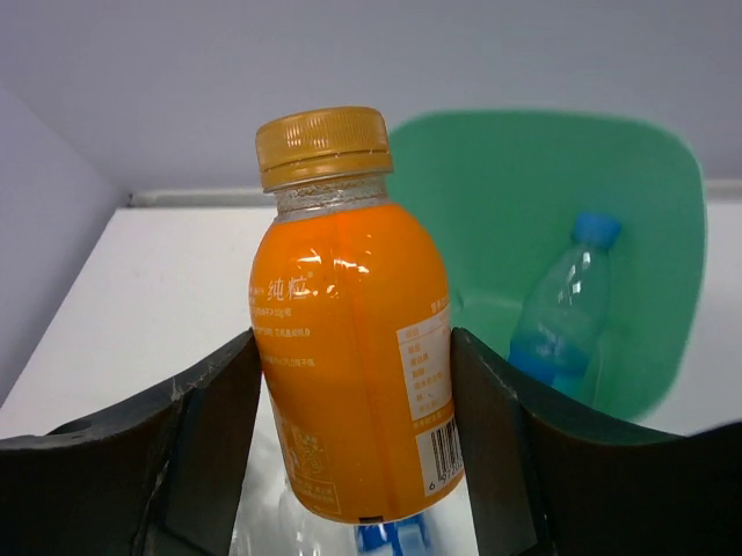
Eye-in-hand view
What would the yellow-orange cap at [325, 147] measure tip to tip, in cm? 3.6 cm.
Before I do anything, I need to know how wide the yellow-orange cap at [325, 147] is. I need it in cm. 1.7 cm.
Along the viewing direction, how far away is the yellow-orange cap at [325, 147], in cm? 11.7 cm.
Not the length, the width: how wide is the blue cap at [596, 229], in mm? 22 mm.
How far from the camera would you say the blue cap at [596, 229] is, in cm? 32.9 cm.
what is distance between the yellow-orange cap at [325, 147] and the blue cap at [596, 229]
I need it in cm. 27.4 cm.
